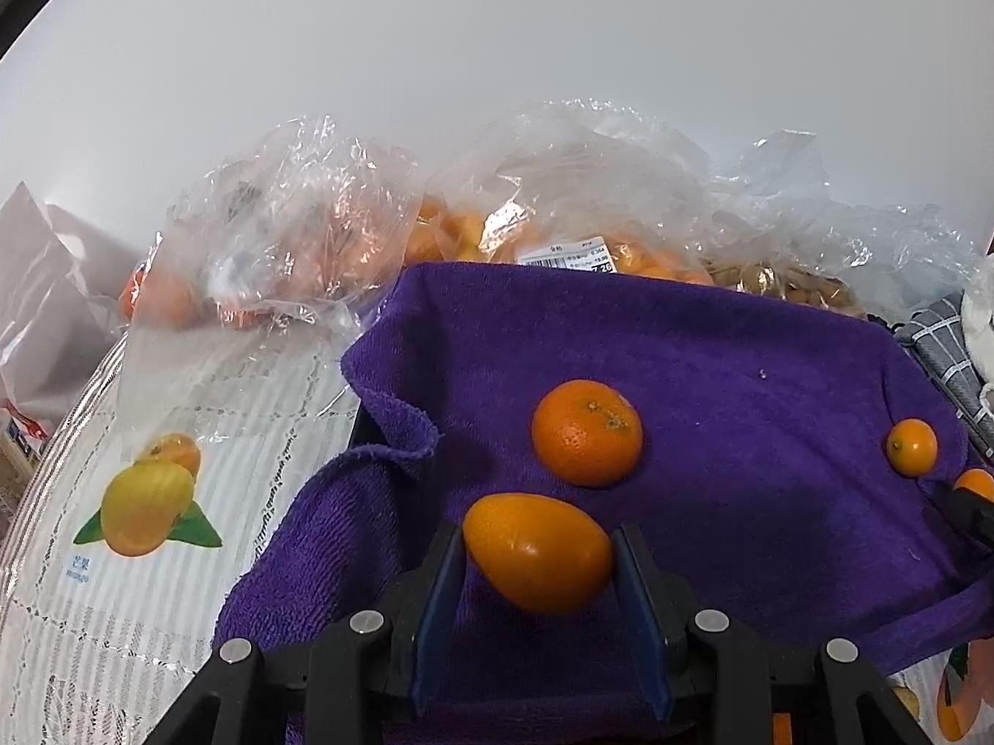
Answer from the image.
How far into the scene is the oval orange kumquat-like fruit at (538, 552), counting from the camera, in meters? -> 0.105 m
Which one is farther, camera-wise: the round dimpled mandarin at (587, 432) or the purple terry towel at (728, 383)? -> the purple terry towel
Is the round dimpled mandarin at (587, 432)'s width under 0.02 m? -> no
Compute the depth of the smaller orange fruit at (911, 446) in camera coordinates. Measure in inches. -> 7.2 in
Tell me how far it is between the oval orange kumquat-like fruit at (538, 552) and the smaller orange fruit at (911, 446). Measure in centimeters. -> 21.9 cm
